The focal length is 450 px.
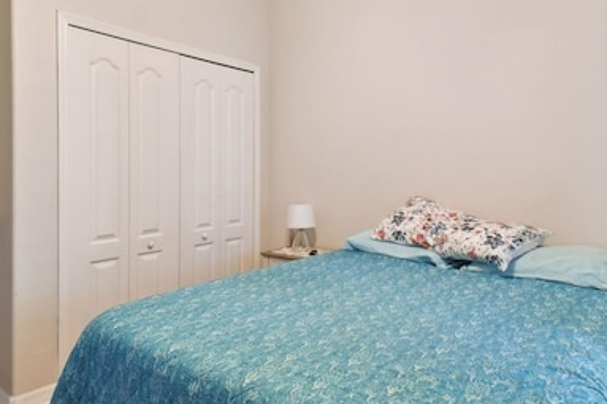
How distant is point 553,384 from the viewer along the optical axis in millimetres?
1095

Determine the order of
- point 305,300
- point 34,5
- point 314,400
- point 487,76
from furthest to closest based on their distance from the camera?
point 487,76
point 34,5
point 305,300
point 314,400

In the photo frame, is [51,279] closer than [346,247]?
Yes

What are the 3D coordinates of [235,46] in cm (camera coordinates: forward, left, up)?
(335, 52, 118)

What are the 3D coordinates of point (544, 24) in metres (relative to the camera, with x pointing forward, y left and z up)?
(2.42, -1.29, 0.96)

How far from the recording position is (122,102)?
2.62m

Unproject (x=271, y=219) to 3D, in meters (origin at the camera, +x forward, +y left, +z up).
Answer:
(3.74, 0.27, -0.14)

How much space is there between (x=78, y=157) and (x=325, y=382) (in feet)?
6.45

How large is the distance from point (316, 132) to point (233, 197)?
796mm

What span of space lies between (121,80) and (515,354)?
2.41 meters

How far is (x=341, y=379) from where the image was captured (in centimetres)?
112

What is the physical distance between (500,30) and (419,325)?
189cm

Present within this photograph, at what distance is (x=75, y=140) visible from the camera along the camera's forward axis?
2407 millimetres

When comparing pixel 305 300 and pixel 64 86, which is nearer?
pixel 305 300

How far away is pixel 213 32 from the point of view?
125 inches

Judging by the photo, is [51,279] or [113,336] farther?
[51,279]

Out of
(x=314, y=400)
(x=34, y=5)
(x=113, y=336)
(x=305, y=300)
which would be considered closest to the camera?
(x=314, y=400)

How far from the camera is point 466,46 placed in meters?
2.68

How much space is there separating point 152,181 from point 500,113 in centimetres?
212

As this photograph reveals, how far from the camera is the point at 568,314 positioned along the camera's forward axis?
5.42 feet

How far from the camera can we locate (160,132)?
2.84 m

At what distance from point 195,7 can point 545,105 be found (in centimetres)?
229

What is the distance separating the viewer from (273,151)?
3.70 meters
